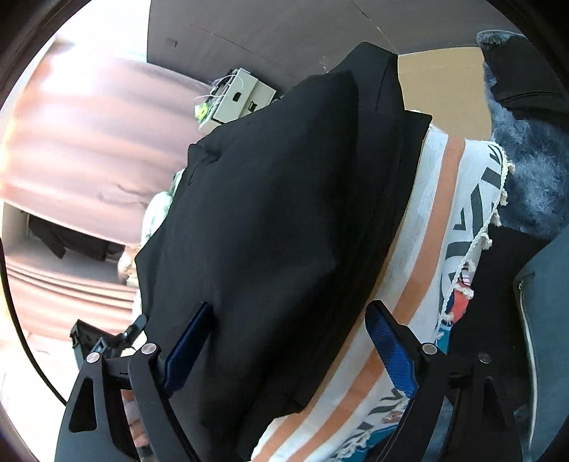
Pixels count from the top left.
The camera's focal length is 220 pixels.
camera range to the point at (259,408) ... 10.7 centimetres
camera depth of the point at (208,132) ... 136.6 centimetres
Euclidean the point at (373,156)–the point at (360,171) ... 1.3 centimetres
camera range to the point at (269,323) ... 9.0 centimetres
sensor-to-point at (186,332) distance ... 8.0 centimetres
